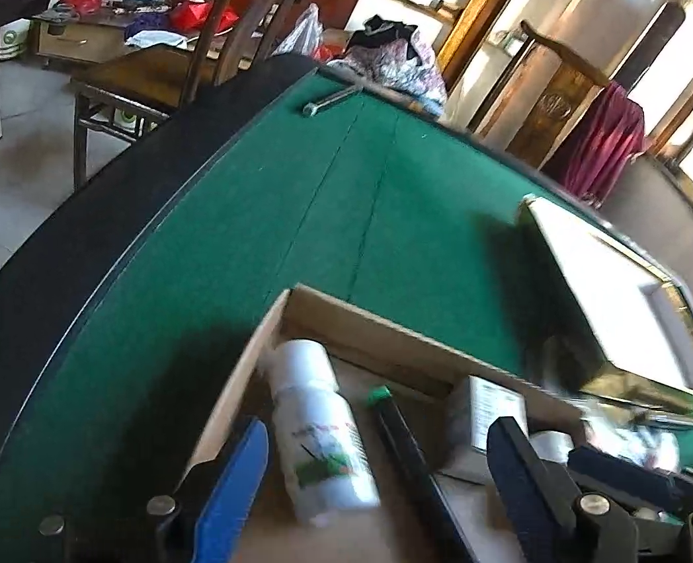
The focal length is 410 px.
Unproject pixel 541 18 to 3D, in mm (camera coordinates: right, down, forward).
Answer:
(936, -1363, 1562)

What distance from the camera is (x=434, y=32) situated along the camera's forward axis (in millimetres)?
1784

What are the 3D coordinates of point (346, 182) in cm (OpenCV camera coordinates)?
(-0.1, -8.7, 35.2)

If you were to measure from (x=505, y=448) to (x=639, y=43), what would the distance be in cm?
209.2

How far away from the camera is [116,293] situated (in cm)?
19.6

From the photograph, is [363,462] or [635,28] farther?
[635,28]

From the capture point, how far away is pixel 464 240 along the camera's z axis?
0.365 metres

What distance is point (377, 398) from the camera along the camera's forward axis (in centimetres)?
20.4

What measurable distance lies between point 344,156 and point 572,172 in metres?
1.021

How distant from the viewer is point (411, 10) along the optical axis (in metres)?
1.723

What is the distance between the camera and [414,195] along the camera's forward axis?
0.384 metres

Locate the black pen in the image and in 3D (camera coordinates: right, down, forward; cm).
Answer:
(433, 507), at (3.9, 10.5, 16.5)

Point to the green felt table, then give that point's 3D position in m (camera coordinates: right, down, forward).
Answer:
(261, 215), at (-0.060, -0.047, 0.281)

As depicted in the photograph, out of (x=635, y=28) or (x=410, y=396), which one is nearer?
(x=410, y=396)

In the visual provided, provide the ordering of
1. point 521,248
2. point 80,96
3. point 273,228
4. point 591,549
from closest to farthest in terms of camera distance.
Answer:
point 591,549 < point 273,228 < point 521,248 < point 80,96

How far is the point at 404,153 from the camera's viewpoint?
1.450 ft

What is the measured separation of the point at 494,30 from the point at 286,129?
185.8 centimetres

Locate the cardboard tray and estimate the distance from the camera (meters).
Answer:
(314, 307), 0.201 meters

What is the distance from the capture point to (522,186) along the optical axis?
54.3 cm

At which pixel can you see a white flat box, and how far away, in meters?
(611, 294), 0.430 meters

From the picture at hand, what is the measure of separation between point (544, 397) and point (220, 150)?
0.969 feet

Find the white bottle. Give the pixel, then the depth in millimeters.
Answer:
[324, 434], 152 millimeters

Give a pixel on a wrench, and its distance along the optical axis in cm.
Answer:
(330, 99), 44.9 cm
